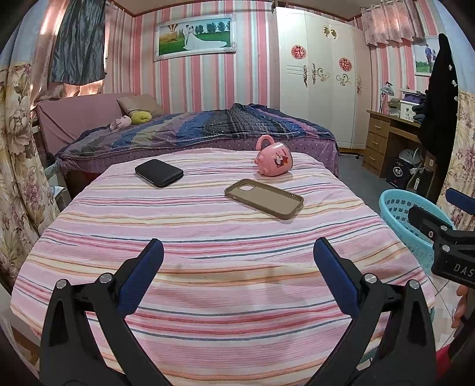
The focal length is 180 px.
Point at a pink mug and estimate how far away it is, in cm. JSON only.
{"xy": [272, 161], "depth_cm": 42.1}
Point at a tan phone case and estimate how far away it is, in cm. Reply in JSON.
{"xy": [282, 204], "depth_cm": 33.3}
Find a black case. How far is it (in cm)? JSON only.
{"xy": [160, 173], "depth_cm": 44.5}
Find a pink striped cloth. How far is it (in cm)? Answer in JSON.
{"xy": [238, 304], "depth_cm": 16.5}
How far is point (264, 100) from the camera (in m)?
2.703
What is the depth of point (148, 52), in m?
2.164
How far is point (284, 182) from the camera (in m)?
0.412
